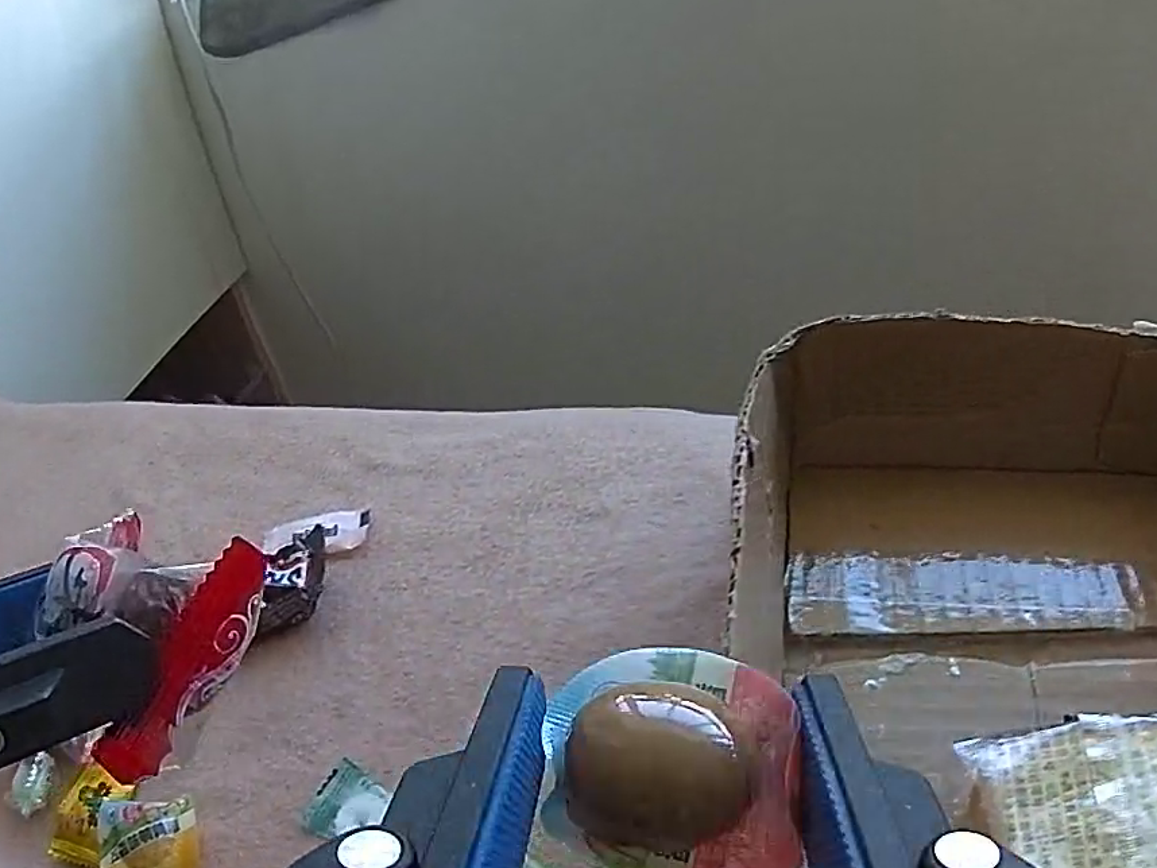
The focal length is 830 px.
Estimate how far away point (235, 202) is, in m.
0.76
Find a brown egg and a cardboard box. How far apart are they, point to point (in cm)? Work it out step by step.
Brown egg: at (654, 762), depth: about 10.3 cm
Cardboard box: at (1074, 518), depth: about 26.9 cm
Offset in the image plane: about 15.1 cm
Depth offset = 26.9 - 10.3 = 16.6 cm
Total distance = sqrt(offset in the image plane^2 + depth offset^2) = sqrt(15.1^2 + 16.6^2) = 22.4 cm
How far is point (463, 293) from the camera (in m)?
0.78
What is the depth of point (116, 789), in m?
0.23
